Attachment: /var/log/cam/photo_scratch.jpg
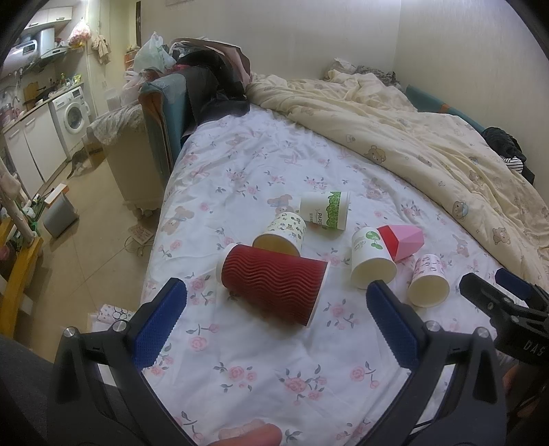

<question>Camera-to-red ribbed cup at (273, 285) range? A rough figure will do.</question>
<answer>Somewhere near 22 centimetres.</answer>
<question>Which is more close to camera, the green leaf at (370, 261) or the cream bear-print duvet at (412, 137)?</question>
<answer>the green leaf</answer>
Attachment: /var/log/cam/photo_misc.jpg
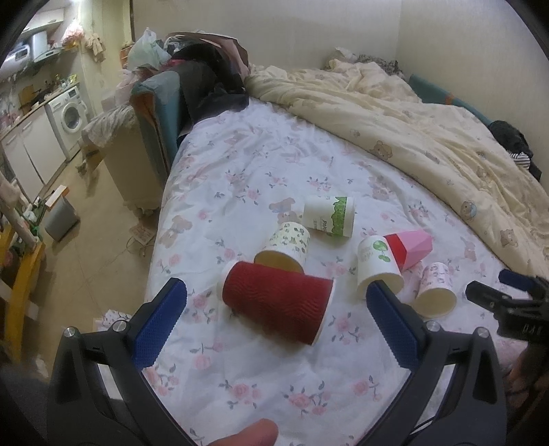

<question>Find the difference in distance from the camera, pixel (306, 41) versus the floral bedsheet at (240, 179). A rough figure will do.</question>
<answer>Just about 67 centimetres.</answer>
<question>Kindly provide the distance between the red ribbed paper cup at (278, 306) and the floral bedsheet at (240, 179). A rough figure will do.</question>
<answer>approx 30 centimetres</answer>
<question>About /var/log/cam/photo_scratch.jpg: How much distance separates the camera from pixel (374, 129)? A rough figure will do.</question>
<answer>Roughly 57 centimetres.</answer>
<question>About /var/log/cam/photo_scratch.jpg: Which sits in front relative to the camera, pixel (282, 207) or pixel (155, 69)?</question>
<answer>pixel (282, 207)</answer>
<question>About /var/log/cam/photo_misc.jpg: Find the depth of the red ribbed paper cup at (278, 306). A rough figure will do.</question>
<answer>The red ribbed paper cup at (278, 306) sits about 21 centimetres away.</answer>
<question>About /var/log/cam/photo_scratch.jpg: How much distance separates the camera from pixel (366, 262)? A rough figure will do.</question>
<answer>27 centimetres or so.</answer>
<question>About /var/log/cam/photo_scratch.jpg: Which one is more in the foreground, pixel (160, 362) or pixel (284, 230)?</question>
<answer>It looks like pixel (160, 362) is nearer.</answer>
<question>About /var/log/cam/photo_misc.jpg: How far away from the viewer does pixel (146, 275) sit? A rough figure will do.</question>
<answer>The depth is 77 centimetres.</answer>
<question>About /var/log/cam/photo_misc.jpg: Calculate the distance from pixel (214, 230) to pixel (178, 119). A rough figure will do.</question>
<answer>Approximately 37 centimetres.</answer>
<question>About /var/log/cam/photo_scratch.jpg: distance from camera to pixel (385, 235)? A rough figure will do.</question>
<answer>Close to 31 centimetres.</answer>
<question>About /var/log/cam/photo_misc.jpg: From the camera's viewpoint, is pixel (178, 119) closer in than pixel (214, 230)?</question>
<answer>no</answer>
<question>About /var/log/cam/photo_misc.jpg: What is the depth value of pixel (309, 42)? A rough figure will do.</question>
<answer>I'd say 111 centimetres.</answer>
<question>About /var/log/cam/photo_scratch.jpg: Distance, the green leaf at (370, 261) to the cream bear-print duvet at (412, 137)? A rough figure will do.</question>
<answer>That's roughly 59 centimetres.</answer>
